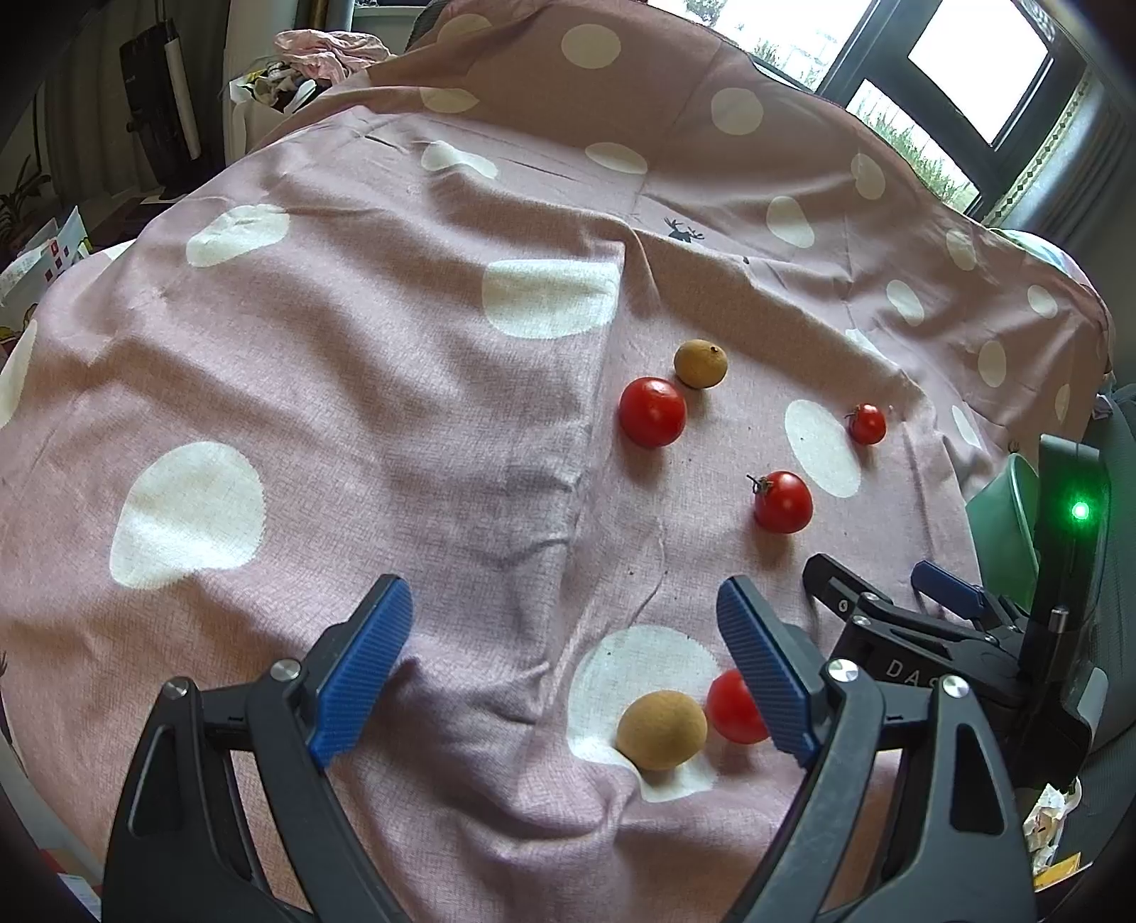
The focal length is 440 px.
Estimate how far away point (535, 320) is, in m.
0.18
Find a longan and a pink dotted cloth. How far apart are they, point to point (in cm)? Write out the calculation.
Longan: at (700, 364), depth ≈ 20.3 cm
Pink dotted cloth: at (356, 370), depth ≈ 15.6 cm
Gap in the image plane ≈ 14.9 cm
Depth gap = 20.3 - 15.6 = 4.7 cm
Distance = √(gap in the image plane² + depth gap²) = √(14.9² + 4.7²) = 15.6 cm
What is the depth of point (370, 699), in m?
0.08
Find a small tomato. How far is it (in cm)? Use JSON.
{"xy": [867, 424], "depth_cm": 23.8}
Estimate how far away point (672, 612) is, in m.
0.15
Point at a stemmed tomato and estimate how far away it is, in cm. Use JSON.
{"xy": [782, 501], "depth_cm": 17.1}
